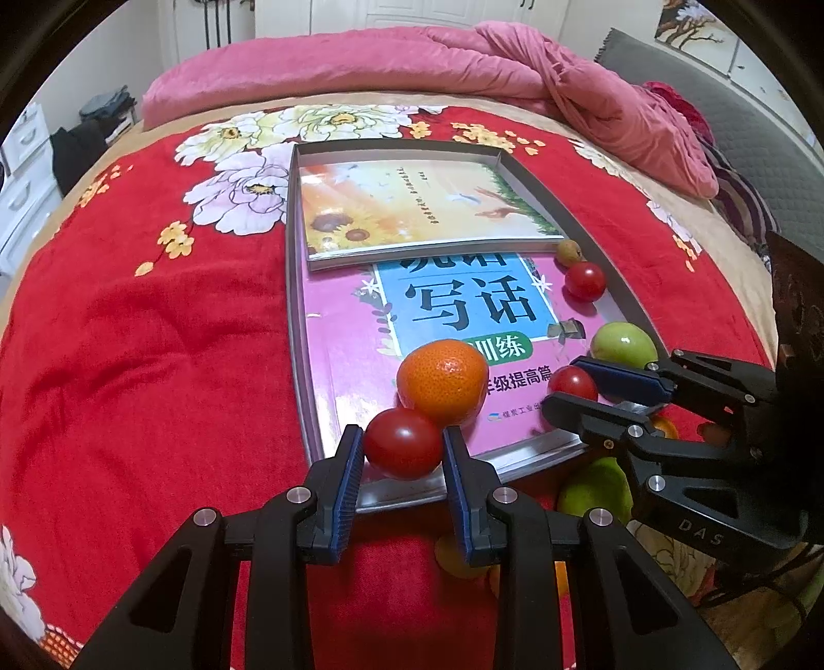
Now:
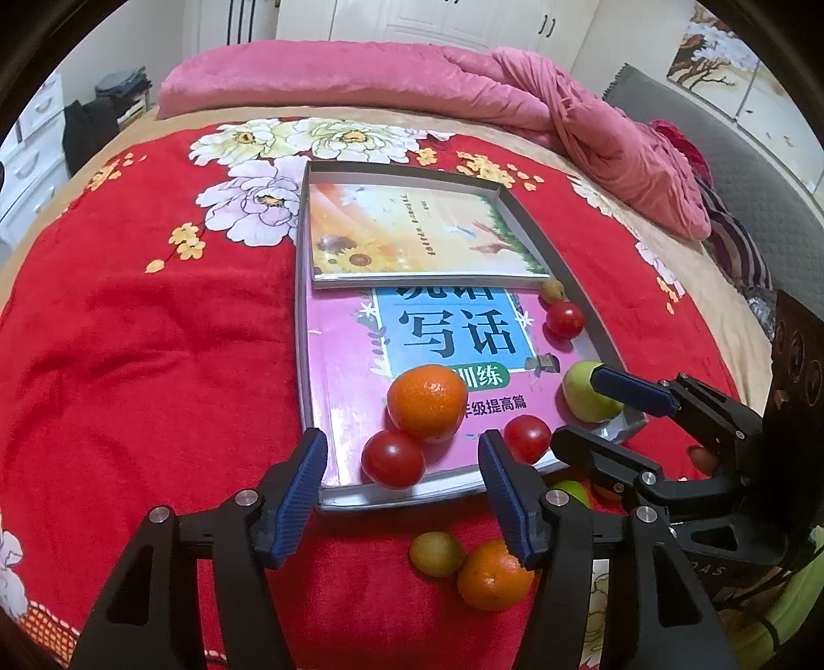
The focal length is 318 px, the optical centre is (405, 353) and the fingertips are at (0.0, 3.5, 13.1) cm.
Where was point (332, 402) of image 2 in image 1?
[337, 391]
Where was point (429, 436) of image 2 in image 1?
[448, 421]
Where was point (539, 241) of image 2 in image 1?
[548, 203]
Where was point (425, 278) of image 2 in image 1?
[430, 247]
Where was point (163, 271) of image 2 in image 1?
[153, 272]
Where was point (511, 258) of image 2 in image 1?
[520, 221]
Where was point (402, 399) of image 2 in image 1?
[413, 382]
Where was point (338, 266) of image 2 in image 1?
[333, 243]
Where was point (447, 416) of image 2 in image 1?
[465, 396]
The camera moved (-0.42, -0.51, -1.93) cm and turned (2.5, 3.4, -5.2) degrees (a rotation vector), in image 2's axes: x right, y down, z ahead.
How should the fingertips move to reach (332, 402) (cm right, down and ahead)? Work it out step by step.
Match in image 1: (337, 391)
Lens distortion: small
Corrected for the turn = (337, 391) rotated by (-2.5, -3.4, 5.2) degrees = (313, 398)
Parallax in x = 313 − 332 = -19 px
Pixels from centre = 313 − 405 = -92 px
Depth = (focal length × move right − pixels from centre × move ahead) ÷ parallax = (318 × (-0.42) − (-92) × (-1.93)) ÷ (-19) = (-133.56 − 177.56) ÷ (-19) = -311.12 ÷ (-19) = 16.4 cm
Right of the camera ≈ -3.9 cm
Down from the camera ≈ 2.6 cm
From the fingertips = (right, down, depth) − fingertips = (-3.9, 2.6, 16.4) − (0.0, 3.5, 13.1) = (-3.9, -0.9, 3.3) cm
Between the fingers? no
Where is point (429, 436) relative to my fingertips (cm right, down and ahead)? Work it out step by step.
Match in image 1: (448, 421)
Lens distortion: small
Corrected for the turn = (448, 421) rotated by (-2.5, -3.4, 5.2) degrees = (422, 438)
Parallax in x = 422 − 429 = -7 px, too small to triangulate
Depth by eye ≈ 14.9 cm
Right of the camera = (x − centre x) × depth ÷ focal length = (429 − 405) × 14.9 ÷ 318 = 1.1 cm
Down from the camera = (y − centre y) × depth ÷ focal length = (436 − 353) × 14.9 ÷ 318 = 3.9 cm
From the fingertips = (right, down, depth) − fingertips = (1.1, 3.9, 14.9) − (0.0, 3.5, 13.1) = (1.1, 0.4, 1.8) cm
Between the fingers? no
